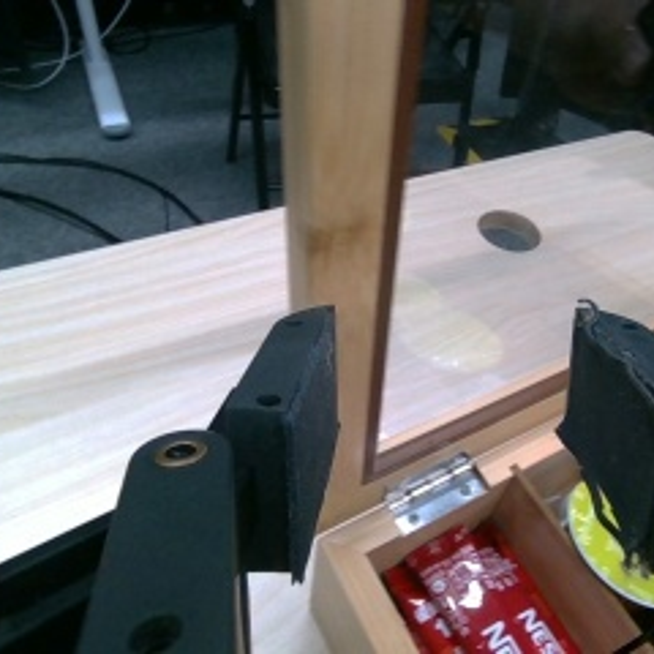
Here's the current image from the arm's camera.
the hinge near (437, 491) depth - 218 mm.
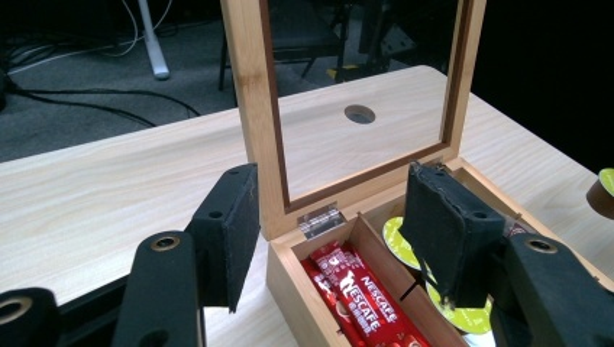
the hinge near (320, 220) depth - 255 mm.
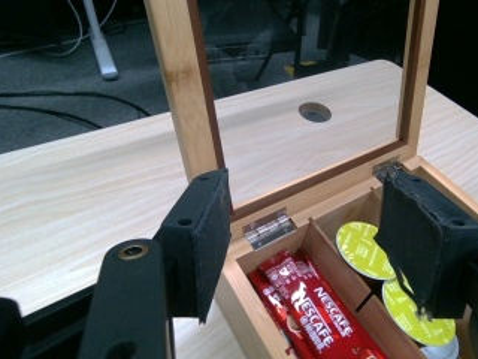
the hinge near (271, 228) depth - 244 mm.
